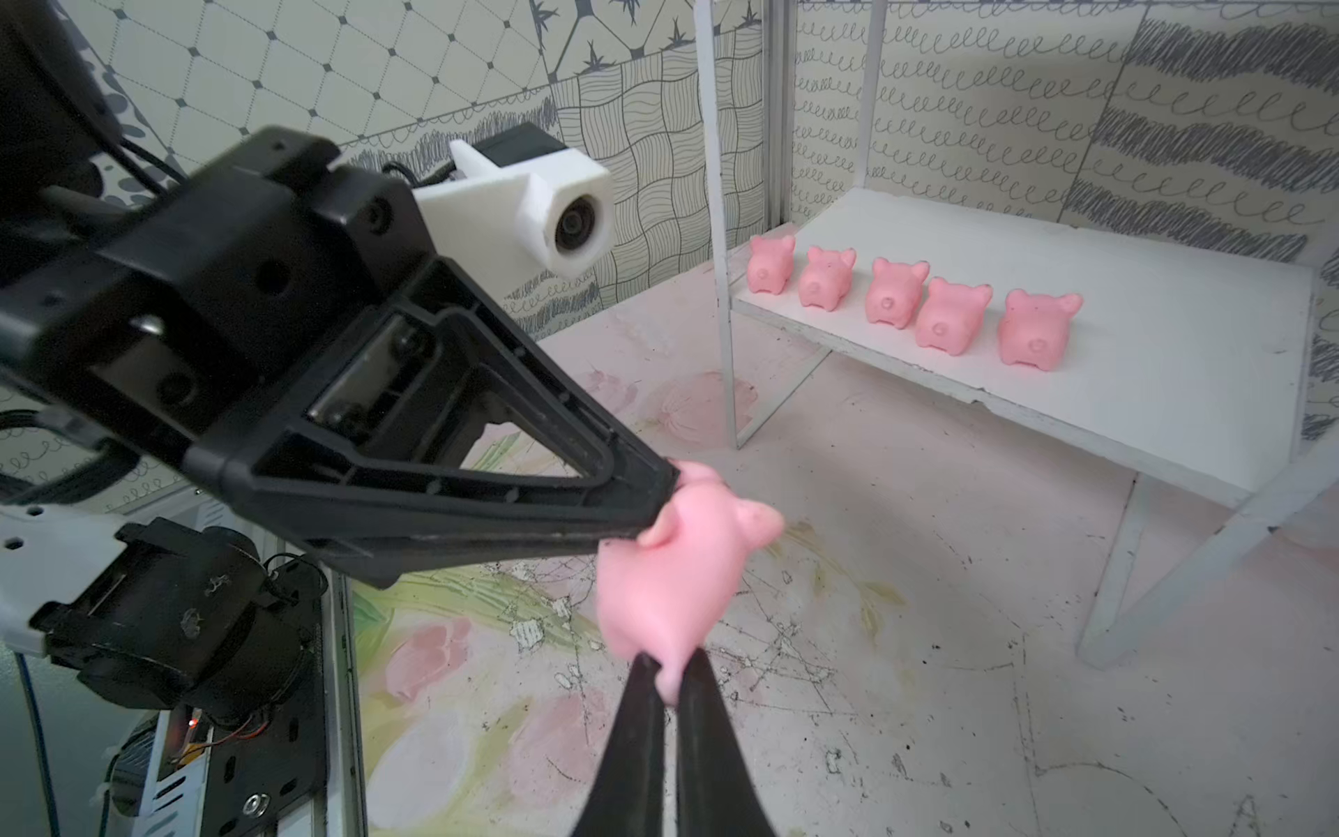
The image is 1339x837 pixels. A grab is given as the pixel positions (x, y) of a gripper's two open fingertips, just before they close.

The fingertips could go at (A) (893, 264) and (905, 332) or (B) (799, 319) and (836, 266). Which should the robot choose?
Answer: B

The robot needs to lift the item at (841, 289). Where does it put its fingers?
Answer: [[790, 293], [855, 301]]

